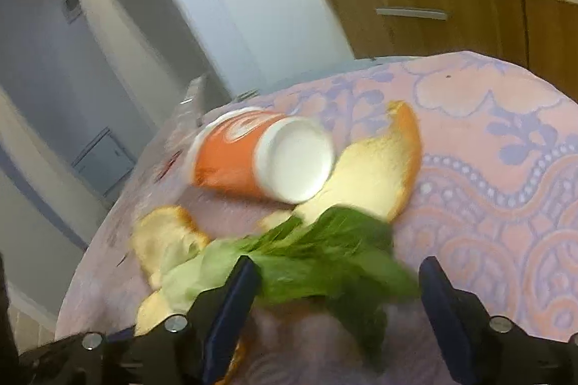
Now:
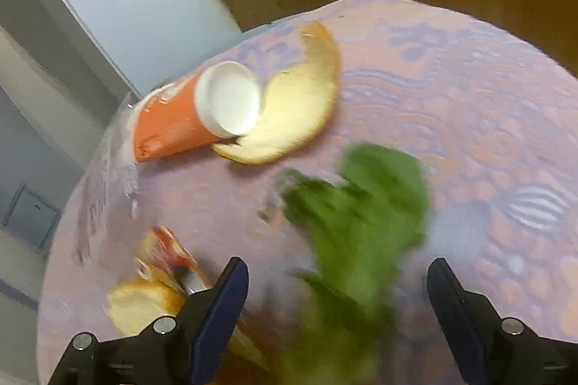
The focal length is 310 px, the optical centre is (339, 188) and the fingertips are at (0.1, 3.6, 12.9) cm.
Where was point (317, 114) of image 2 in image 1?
[386, 203]
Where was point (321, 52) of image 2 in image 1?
[403, 133]
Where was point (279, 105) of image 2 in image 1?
[348, 179]
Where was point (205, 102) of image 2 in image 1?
[266, 160]
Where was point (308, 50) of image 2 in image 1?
[392, 125]
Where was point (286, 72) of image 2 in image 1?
[365, 142]
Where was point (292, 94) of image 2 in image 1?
[364, 171]
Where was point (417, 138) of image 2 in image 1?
[480, 276]
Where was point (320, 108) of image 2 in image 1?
[391, 197]
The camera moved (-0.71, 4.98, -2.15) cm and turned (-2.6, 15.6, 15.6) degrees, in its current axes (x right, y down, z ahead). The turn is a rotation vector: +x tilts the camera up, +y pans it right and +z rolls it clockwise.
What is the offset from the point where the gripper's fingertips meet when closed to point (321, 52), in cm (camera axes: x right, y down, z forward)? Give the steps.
Same point in image 1: (403, 133)
Lens distortion: too large to triangulate
Depth ≈ 17.5 cm
Right of the camera ≈ -1.1 cm
Down from the camera ≈ -8.2 cm
From the fingertips = (right, down, depth) - fingertips = (-1.1, -8.2, 17.5) - (0.1, 3.6, 12.9) = (-1.2, -11.8, 4.6) cm
Would closing now pinch that exact spot? no
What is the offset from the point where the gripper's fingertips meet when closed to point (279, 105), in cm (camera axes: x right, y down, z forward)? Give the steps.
Same point in image 1: (348, 179)
Lens distortion: small
Without the rotation = (348, 179) rotated by (2.6, -15.6, -15.6) degrees = (258, 174)
Disparity in y = 174 - 105 = 69 px
Pixels from centre = 174 - 188 = -14 px
Depth = (focal length × move down - pixels from centre × move ahead) / disparity = (310 × 4.98 - (-14) × (-2.15)) / 69 = (1543.8 - 30.1) / 69 = 1513.7 / 69 = 21.9 cm
Right of the camera ≈ -4.4 cm
Down from the camera ≈ -6.1 cm
From the fingertips = (right, down, depth) - fingertips = (-4.4, -6.1, 21.9) - (0.1, 3.6, 12.9) = (-4.5, -9.7, 9.0) cm
Would closing now pinch that exact spot? no
